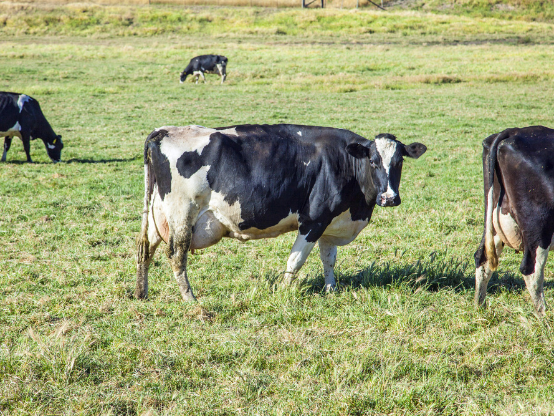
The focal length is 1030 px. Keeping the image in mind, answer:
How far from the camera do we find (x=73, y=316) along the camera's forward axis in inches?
374

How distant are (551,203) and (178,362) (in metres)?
3.34

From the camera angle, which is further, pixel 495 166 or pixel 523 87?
pixel 523 87

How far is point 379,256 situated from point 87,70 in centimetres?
4927

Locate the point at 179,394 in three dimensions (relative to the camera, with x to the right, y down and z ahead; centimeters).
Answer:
(-68, 130, 719)

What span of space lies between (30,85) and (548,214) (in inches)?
1671

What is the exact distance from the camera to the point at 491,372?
7705mm

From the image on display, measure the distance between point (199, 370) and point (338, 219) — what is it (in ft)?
10.2

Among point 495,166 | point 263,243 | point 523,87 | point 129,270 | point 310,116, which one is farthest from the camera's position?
point 523,87

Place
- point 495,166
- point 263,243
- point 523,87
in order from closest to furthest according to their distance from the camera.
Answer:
point 495,166
point 263,243
point 523,87

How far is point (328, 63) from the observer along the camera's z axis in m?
64.3

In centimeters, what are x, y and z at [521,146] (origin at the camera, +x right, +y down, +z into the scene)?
(212, -53, 894)

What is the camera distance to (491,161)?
30.3 feet

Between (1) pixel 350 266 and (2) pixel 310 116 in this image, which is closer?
(1) pixel 350 266

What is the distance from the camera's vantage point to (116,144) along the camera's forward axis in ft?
86.9

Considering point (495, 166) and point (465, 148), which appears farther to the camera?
point (465, 148)

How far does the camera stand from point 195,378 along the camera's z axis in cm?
757

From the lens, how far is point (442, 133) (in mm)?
28719

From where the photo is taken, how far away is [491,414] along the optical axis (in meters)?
6.78

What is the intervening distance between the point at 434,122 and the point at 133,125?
30.3 ft

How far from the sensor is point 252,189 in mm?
9732

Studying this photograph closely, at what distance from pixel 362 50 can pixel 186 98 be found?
39.1 meters

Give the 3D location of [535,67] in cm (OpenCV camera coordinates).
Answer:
(1408, -763, 5619)
